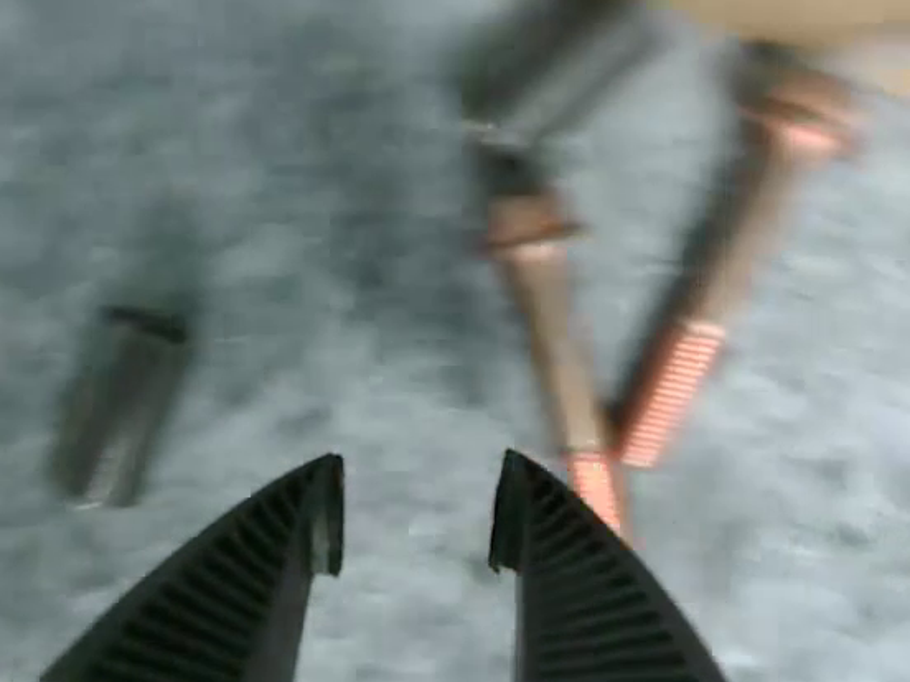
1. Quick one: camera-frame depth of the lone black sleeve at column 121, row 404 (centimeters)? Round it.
Approximately 13 cm
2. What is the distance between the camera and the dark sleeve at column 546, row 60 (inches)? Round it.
Approximately 5 in
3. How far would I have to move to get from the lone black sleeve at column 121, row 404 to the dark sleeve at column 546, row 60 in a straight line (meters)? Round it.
Approximately 0.09 m
